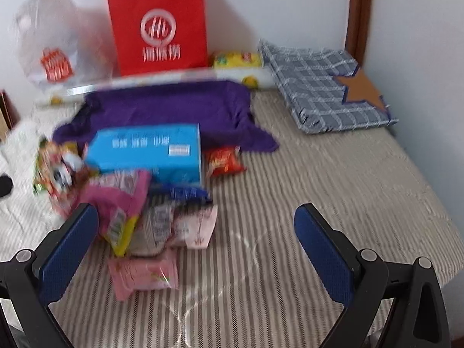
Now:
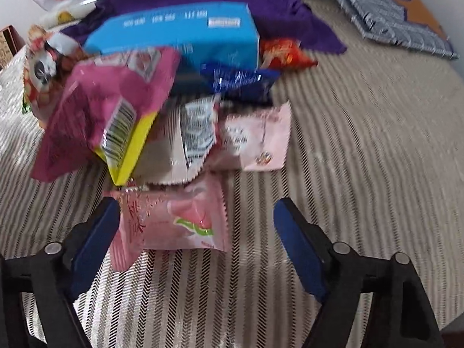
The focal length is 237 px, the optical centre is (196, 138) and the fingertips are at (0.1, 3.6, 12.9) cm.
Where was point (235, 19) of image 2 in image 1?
[187, 146]
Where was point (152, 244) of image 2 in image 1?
[138, 286]
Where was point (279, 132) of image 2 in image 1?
[209, 225]
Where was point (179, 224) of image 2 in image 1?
[152, 276]
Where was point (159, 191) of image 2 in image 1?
[141, 258]
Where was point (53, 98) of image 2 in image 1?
[69, 199]
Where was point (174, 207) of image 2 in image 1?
[149, 267]
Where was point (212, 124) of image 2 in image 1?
[170, 222]
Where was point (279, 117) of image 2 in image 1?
[210, 215]
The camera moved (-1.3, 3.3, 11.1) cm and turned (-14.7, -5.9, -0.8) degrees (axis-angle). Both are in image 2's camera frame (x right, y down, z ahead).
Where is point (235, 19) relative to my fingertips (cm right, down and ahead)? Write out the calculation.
Match in image 1: (187, 146)
Lens distortion: too large to triangulate
Depth ≈ 17.2 cm
Right of the camera ≈ 3.1 cm
Down from the camera ≈ -9.6 cm
From the fingertips = (right, down, depth) - fingertips = (3.1, -9.6, 17.2) - (0.1, 3.6, 12.9) = (3.0, -13.2, 4.3) cm
Would the fingertips close on that exact spot? no
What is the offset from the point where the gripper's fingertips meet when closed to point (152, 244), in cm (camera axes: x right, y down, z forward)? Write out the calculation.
Match in image 1: (138, 286)
Lens distortion: too large to triangulate
Depth ≈ 11.0 cm
Right of the camera ≈ -2.2 cm
Down from the camera ≈ 5.4 cm
From the fingertips = (right, down, depth) - fingertips = (-2.2, 5.4, 11.0) - (0.1, 3.6, 12.9) = (-2.3, 1.8, -1.9) cm
Would the fingertips close on that exact spot? maybe
